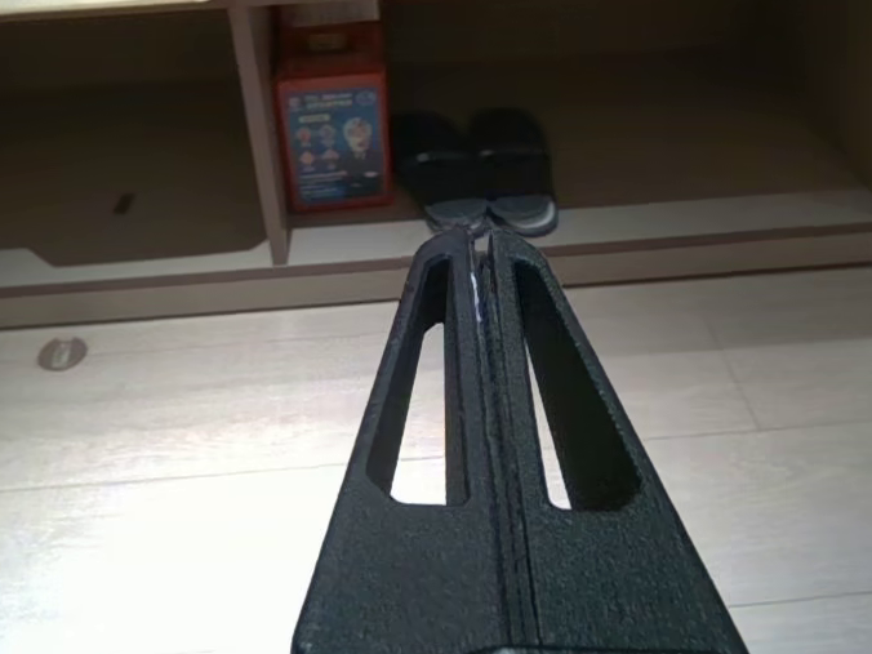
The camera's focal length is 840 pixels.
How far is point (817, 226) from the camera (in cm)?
107.3
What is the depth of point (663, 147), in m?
1.21
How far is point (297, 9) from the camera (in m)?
1.08
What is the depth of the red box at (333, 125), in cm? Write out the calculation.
Physical size ≈ 23.0 cm
Opposite edges: (327, 27), (339, 208)
Size in the image = √((339 - 327)² + (208 - 27)²) = 181 px
Distance from the camera = focal length × physical size / size in the image = 840 × 23.0 / 181 = 106.7 cm
